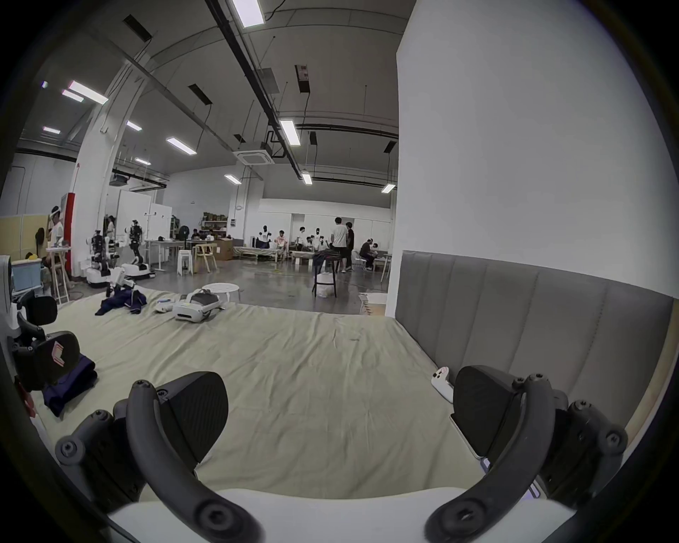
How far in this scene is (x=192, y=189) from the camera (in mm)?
6571

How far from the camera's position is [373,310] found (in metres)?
2.699

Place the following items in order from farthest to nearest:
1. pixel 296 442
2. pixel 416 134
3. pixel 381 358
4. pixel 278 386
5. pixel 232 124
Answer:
pixel 232 124, pixel 416 134, pixel 381 358, pixel 278 386, pixel 296 442

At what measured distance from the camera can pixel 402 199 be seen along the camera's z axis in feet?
4.373

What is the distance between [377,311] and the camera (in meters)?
2.643

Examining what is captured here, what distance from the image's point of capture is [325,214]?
7.161 meters

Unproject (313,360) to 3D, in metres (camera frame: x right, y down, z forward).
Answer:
(-0.082, 0.284, 0.602)

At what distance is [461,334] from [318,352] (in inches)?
18.21

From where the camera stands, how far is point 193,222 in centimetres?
653.6

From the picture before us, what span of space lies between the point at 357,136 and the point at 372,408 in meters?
7.872

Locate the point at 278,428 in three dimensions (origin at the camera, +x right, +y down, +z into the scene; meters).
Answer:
(-0.124, 0.319, 0.317)

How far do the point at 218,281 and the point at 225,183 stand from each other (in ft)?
18.189

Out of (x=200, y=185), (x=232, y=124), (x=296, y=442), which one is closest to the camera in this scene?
(x=296, y=442)

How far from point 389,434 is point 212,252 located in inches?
216.78

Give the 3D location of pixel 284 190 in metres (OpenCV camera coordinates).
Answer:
(-2.128, -3.140, 7.138)

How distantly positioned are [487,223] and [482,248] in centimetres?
7.4

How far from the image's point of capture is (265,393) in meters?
0.417

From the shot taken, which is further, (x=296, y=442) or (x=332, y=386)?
(x=332, y=386)

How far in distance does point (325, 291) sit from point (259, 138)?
631.0 cm

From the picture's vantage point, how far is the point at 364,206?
721.3 cm

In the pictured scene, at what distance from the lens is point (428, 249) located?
88.9 cm

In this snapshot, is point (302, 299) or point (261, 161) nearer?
point (302, 299)

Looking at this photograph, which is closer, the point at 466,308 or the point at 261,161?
the point at 466,308
